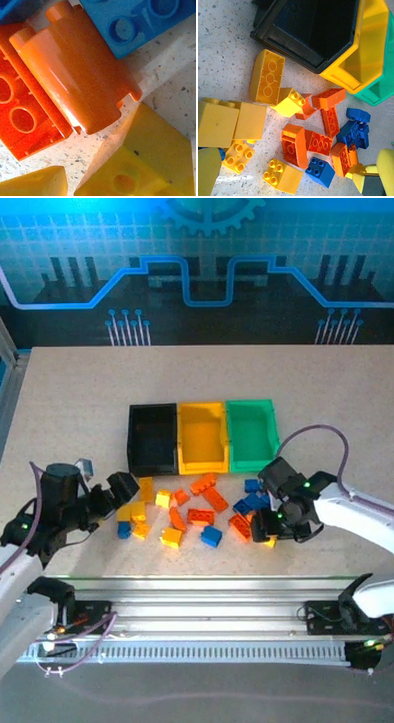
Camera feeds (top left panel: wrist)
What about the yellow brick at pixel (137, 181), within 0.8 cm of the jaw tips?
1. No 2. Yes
1.
